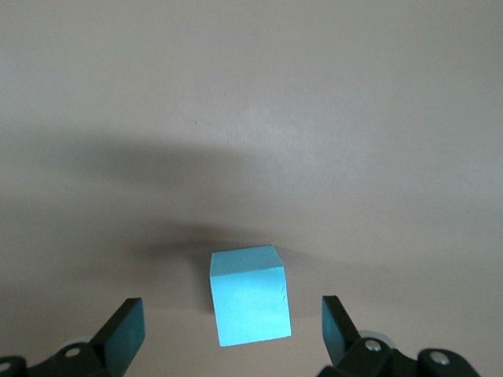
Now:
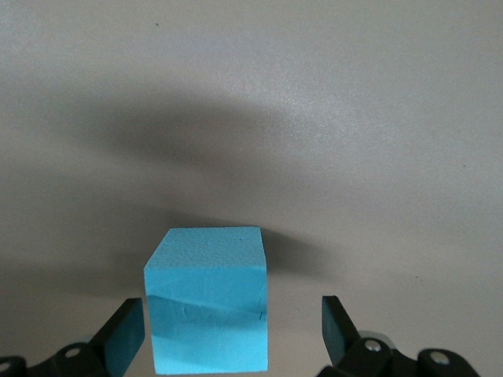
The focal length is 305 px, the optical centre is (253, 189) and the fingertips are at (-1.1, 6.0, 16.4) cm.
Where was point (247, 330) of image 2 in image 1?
[274, 310]
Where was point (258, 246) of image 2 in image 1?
[275, 256]
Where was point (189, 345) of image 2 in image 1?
[240, 325]
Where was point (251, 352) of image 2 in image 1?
[279, 324]
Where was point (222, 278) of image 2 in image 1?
[255, 278]
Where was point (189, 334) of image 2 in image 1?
[238, 317]
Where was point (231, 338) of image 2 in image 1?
[265, 317]
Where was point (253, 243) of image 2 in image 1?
[271, 255]
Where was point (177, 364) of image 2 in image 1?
[233, 338]
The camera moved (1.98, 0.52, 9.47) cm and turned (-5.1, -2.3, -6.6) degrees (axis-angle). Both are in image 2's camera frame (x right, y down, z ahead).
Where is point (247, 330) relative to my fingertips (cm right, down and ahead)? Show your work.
Match in image 1: (274, 310)
Lens distortion: small
Without the rotation = (274, 310) rotated by (5.1, 2.3, 6.6) degrees = (273, 282)
Shift in y = 282 − 330 = -48 px
Pixels from centre = 282 − 189 = 93 px
Depth = (focal length × move down − pixels from centre × move ahead) ÷ shift = (305 × 0.52 − 93 × 9.47) ÷ (-48) = (158.6 − 880.71) ÷ (-48) = -722.11 ÷ (-48) = 15.0 cm
Right of the camera = (x − centre x) × depth ÷ focal length = (247 − 253) × 15.0 ÷ 305 = -0.3 cm
Down from the camera = (y − centre y) × depth ÷ focal length = (330 − 189) × 15.0 ÷ 305 = 6.9 cm
Offset = (right, down, depth) − fingertips = (-0.3, 6.9, 15.0) − (-1.1, 6.0, 16.4) = (0.8, 0.9, -1.4) cm
If I closed now, would that point be between the fingertips? yes
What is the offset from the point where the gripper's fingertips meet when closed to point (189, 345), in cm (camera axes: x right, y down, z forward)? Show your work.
Match in image 1: (240, 325)
Lens distortion: small
Without the rotation = (240, 325) rotated by (5.1, 2.3, 6.6) degrees = (239, 292)
Shift in y = 292 − 345 = -53 px
Pixels from centre = 292 − 189 = 103 px
Depth = (focal length × move down − pixels from centre × move ahead) ÷ shift = (305 × 0.52 − 103 × 9.47) ÷ (-53) = (158.6 − 975.41) ÷ (-53) = -816.81 ÷ (-53) = 15.4 cm
Right of the camera = (x − centre x) × depth ÷ focal length = (189 − 253) × 15.4 ÷ 305 = -3.2 cm
Down from the camera = (y − centre y) × depth ÷ focal length = (345 − 189) × 15.4 ÷ 305 = 7.9 cm
Offset = (right, down, depth) − fingertips = (-3.2, 7.9, 15.4) − (-1.1, 6.0, 16.4) = (-2.1, 1.9, -1.0) cm
If I closed now, would that point be between the fingertips? no
